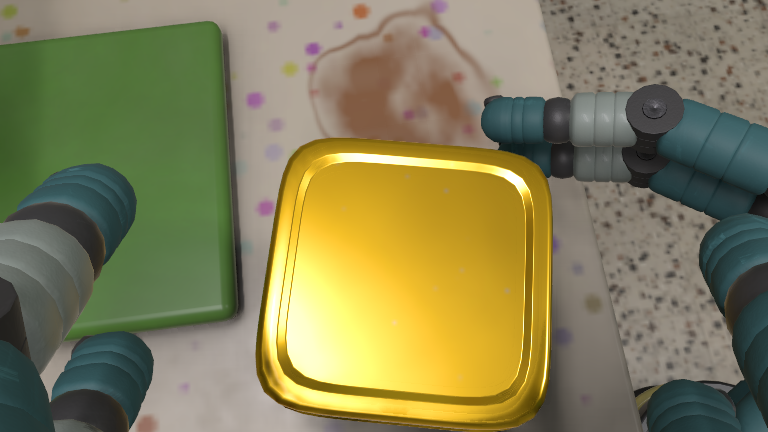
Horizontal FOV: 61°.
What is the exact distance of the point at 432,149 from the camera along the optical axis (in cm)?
18.3

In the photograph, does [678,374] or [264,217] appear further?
[678,374]

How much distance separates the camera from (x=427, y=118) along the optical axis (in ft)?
1.029

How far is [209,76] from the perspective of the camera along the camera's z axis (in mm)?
307

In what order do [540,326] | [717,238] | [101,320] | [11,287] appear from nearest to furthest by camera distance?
[11,287], [717,238], [540,326], [101,320]

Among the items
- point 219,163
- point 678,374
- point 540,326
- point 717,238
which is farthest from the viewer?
point 678,374

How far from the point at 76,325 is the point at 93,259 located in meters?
0.193

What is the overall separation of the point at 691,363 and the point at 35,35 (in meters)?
1.112

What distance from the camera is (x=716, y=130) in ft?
0.653

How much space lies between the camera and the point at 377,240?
6.89 inches

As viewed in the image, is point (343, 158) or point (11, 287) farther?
point (343, 158)

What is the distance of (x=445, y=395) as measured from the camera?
163mm

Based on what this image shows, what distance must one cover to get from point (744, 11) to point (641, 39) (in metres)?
0.230

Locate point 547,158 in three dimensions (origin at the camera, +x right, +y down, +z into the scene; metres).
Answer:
(0.064, -0.023, 0.254)

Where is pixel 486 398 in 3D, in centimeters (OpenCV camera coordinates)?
(2.6, 4.6, 16.2)

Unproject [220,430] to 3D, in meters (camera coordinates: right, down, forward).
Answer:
(-0.068, 0.090, 0.270)

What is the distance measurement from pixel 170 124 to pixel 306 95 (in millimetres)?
66

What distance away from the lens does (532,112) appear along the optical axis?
0.724 ft

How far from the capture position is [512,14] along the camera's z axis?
13.08 inches

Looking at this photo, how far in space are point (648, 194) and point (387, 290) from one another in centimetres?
115.5

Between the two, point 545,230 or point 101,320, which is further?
point 101,320

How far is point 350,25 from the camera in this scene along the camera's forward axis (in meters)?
0.331

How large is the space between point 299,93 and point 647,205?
1.035m
